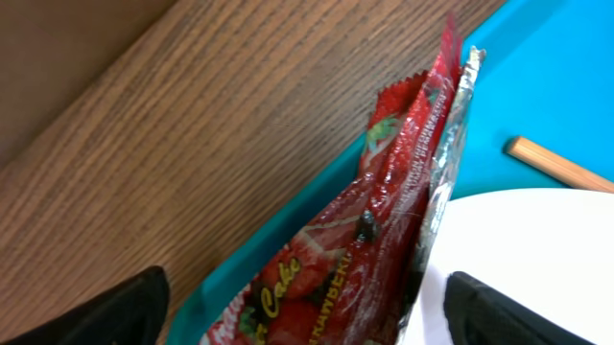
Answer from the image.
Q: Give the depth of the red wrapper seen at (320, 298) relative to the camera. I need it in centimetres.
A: roughly 8.2 cm
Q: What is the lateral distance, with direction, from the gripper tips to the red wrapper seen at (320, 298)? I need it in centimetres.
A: right: 0.4 cm
